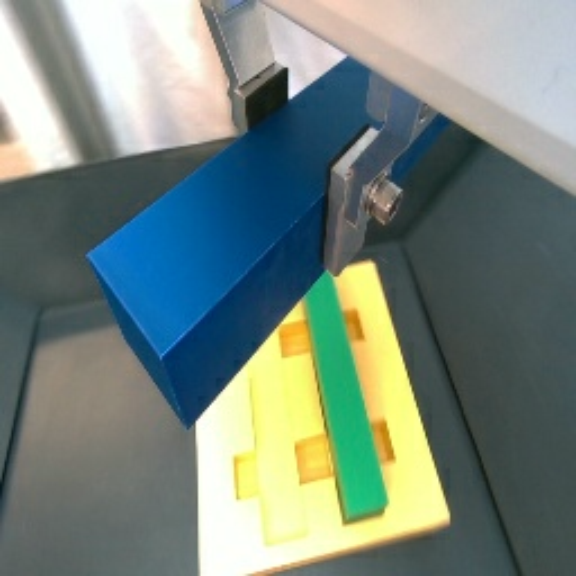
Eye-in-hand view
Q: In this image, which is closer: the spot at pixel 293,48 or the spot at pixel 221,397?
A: the spot at pixel 221,397
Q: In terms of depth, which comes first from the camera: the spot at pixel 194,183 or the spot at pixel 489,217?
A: the spot at pixel 194,183
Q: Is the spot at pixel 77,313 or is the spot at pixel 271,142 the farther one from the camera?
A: the spot at pixel 77,313
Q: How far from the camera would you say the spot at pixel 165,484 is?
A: 388 mm
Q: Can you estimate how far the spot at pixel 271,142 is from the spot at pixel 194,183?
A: 34 mm
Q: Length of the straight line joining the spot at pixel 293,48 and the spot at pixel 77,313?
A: 424 mm
